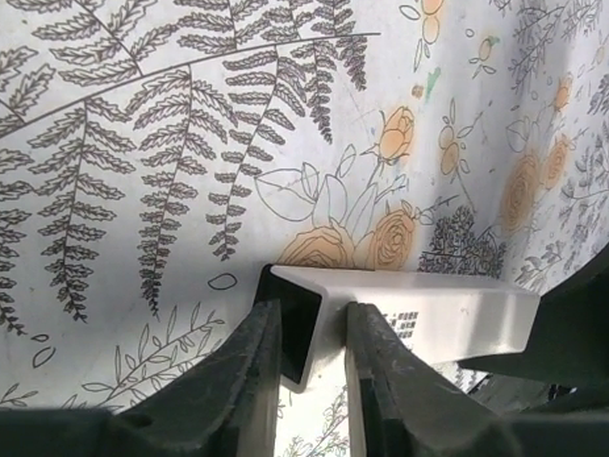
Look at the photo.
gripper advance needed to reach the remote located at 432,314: 0.020 m
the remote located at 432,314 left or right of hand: Right
